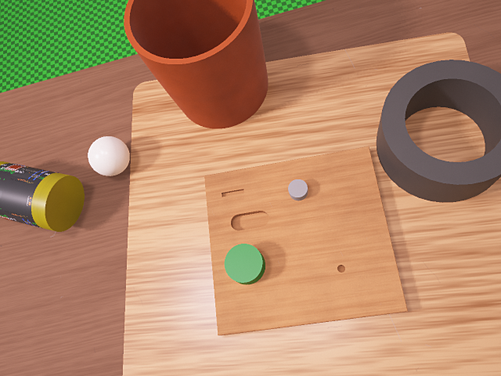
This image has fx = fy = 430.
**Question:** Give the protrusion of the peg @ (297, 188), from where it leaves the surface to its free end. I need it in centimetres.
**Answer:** 1.0

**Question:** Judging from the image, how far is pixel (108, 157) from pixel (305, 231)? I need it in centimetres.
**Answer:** 20.0

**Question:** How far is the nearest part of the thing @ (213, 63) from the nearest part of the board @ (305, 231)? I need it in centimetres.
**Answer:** 5.2

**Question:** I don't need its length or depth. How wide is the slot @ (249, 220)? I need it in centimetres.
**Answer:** 1.6

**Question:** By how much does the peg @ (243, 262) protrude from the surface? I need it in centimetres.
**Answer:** 1.7

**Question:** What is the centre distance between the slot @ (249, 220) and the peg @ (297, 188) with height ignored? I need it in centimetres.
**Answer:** 5.2

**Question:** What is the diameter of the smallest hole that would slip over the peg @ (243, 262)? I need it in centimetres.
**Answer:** 3.3

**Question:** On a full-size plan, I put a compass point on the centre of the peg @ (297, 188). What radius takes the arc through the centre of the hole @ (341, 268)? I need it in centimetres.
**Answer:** 7.8

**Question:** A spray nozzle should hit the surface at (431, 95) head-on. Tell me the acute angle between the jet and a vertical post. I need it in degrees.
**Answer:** 90

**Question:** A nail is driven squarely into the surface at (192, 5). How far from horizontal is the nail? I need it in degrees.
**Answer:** 2

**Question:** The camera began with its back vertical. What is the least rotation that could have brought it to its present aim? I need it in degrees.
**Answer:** 68

